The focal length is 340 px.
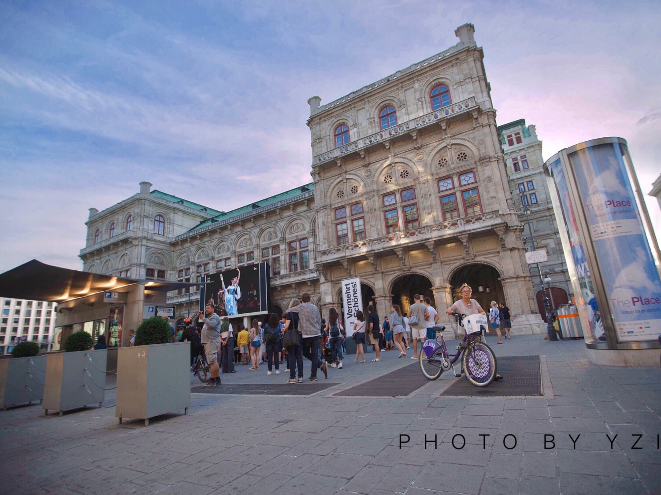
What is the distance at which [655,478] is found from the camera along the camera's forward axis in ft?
6.37

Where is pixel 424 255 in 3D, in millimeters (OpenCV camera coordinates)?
(5716, 508, 20443)

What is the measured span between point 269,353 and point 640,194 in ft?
31.2

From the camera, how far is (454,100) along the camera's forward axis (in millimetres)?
21296

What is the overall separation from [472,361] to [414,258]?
15888 millimetres

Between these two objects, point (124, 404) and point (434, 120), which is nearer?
point (124, 404)

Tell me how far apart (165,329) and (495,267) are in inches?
708

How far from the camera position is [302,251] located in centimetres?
2851

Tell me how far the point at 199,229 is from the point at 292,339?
97.7 feet

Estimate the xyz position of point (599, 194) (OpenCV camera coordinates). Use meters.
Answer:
(4.82, -0.95, 5.92)

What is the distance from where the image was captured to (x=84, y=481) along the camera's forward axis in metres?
2.98

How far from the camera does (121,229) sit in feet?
127

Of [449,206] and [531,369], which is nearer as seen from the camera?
[531,369]

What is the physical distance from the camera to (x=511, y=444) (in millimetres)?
2732

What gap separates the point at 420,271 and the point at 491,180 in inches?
260

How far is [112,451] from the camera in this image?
380 cm

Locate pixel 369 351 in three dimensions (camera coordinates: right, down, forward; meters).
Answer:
(2.00, 5.22, 17.03)

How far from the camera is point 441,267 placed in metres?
19.7

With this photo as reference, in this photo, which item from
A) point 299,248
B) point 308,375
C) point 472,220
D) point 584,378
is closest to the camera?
point 584,378

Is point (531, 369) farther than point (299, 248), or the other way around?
point (299, 248)

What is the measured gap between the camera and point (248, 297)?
26980 millimetres

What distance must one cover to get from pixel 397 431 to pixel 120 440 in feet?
10.9

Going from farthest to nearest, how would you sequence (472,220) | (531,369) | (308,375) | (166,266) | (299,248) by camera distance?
(166,266), (299,248), (472,220), (308,375), (531,369)
